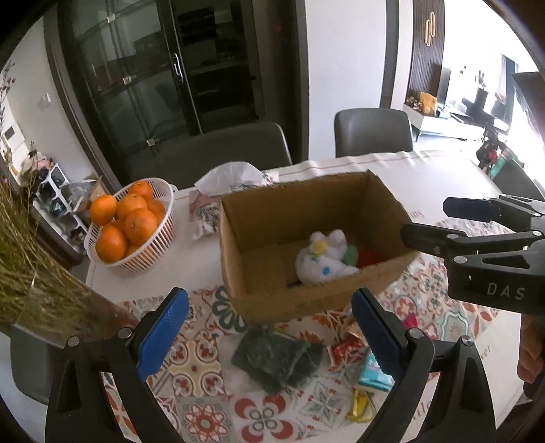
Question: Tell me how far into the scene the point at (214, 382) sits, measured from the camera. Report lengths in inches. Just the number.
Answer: 10.2

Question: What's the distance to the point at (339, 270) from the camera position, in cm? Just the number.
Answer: 28.1

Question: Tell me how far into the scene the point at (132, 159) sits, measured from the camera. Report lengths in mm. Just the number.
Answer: 1257

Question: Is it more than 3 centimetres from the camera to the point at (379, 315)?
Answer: yep

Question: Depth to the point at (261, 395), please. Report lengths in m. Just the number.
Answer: 0.243

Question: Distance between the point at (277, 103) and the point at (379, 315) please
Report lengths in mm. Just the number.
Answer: 1602

